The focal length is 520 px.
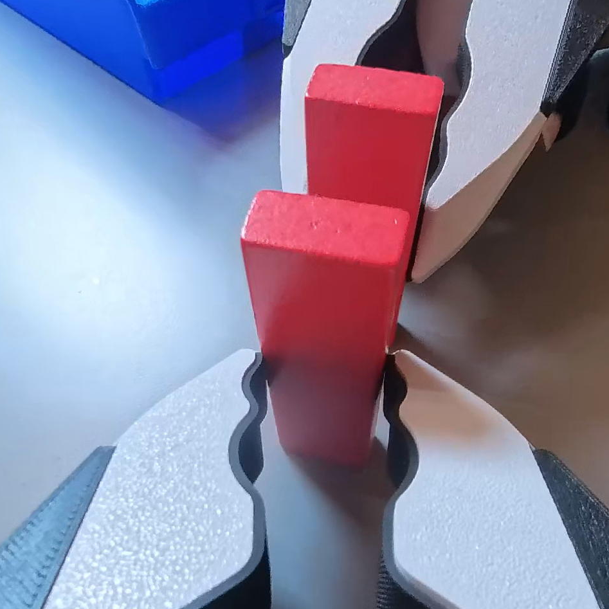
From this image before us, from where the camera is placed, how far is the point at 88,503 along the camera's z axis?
79 millimetres

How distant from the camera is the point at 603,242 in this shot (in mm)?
219

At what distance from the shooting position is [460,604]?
6.0 centimetres

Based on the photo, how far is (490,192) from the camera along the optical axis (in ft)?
0.508

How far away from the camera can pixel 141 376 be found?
186mm

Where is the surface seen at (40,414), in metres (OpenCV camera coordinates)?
(-0.090, 0.040, 0.177)

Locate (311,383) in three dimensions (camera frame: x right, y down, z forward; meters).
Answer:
(0.002, 0.021, 0.128)

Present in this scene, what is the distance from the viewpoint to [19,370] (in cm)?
18.9

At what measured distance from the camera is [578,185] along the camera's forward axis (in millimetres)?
243

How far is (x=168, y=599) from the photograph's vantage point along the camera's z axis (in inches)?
2.45

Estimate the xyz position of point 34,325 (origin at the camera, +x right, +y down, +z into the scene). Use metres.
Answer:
(-0.102, 0.011, 0.202)

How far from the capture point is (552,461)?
0.086 m
